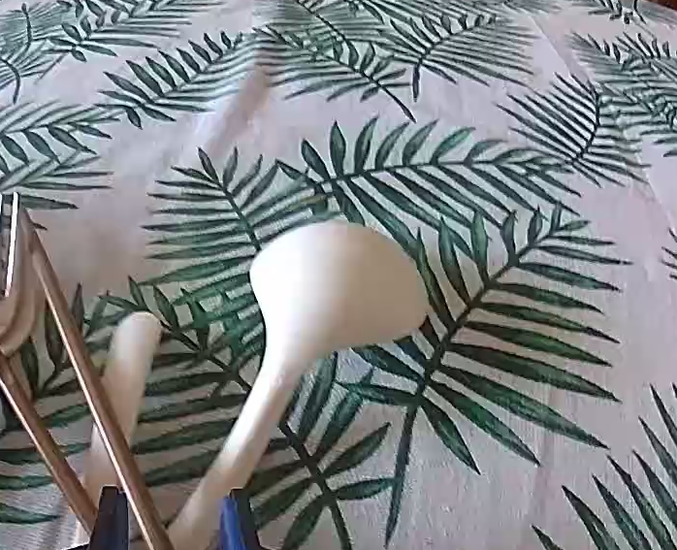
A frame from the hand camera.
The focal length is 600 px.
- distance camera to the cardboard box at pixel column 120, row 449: Not in the image.
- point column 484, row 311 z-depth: 19 centimeters.
